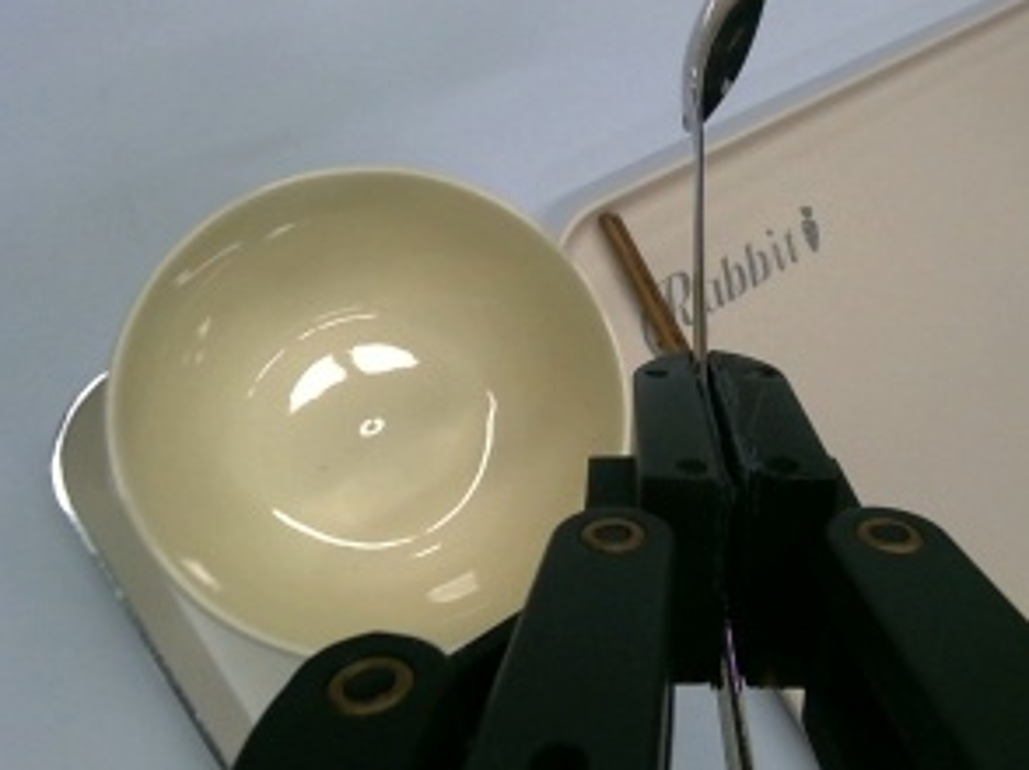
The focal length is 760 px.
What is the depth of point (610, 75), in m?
0.302
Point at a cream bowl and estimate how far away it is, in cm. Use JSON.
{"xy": [365, 397], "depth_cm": 23.3}
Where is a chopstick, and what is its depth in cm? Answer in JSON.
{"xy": [656, 299], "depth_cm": 28.5}
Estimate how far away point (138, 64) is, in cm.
23.6
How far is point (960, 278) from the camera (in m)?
0.356
